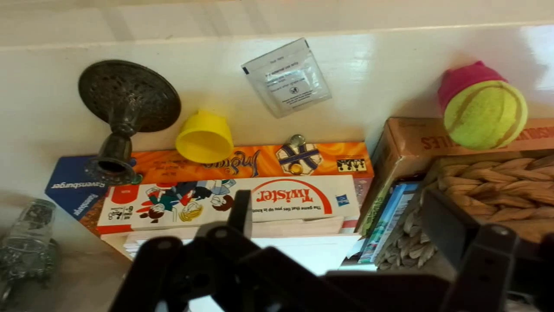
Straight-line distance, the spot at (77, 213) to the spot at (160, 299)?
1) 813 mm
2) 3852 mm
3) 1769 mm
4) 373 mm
4
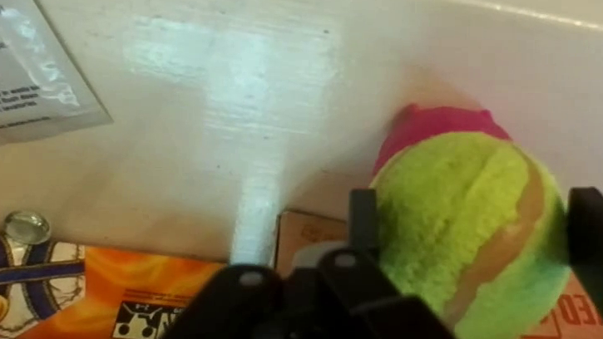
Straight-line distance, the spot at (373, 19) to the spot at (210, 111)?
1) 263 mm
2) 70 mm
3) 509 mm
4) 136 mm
2
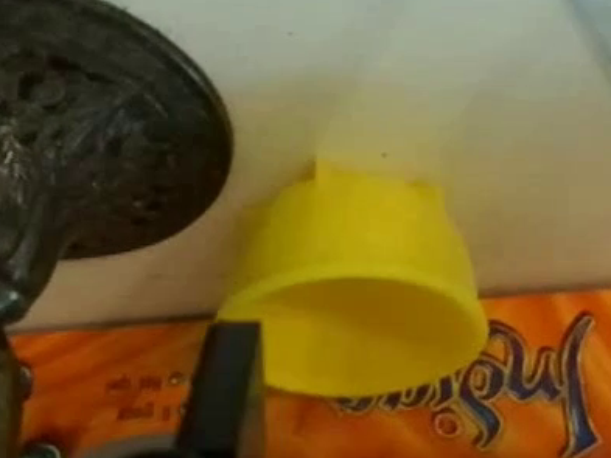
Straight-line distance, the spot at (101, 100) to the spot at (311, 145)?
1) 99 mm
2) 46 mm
2
